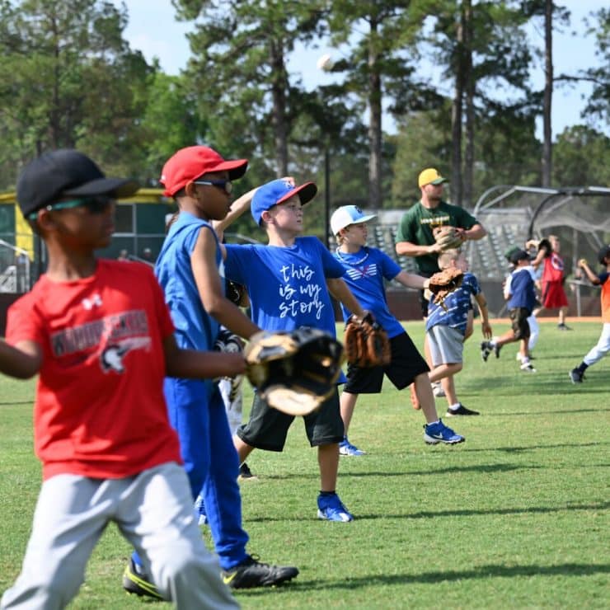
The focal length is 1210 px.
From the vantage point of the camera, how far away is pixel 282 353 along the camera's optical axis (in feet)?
12.7

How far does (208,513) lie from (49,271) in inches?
69.5

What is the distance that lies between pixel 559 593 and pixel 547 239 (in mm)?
18459

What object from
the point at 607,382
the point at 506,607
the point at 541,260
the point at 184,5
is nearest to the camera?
the point at 506,607

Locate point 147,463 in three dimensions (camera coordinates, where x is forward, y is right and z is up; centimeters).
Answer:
(374, -49, -49)

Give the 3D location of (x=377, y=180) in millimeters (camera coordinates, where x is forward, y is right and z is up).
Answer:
(44281, 2638, 4568)

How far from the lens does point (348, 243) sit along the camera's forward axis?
30.6ft

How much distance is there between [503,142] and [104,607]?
4570 centimetres

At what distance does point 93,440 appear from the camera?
370 cm

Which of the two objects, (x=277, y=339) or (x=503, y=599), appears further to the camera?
(x=503, y=599)

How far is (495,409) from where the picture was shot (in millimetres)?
12484

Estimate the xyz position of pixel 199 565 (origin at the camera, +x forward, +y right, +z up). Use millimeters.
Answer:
(3631, -315, -782)

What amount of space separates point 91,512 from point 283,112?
4130 centimetres

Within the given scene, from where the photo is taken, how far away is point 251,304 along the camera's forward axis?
21.9ft

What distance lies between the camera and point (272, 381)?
3.99 metres

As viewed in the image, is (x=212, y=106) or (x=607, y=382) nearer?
(x=607, y=382)

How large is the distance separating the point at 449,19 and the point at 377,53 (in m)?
2.83

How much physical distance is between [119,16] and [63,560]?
174 ft

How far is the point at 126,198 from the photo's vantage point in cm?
418

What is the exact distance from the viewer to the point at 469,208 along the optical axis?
45.3 metres

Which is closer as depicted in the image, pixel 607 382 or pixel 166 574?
pixel 166 574

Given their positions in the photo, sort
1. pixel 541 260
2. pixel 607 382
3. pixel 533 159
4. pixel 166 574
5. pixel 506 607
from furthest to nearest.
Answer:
pixel 533 159 > pixel 541 260 > pixel 607 382 > pixel 506 607 > pixel 166 574

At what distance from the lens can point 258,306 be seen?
657 cm
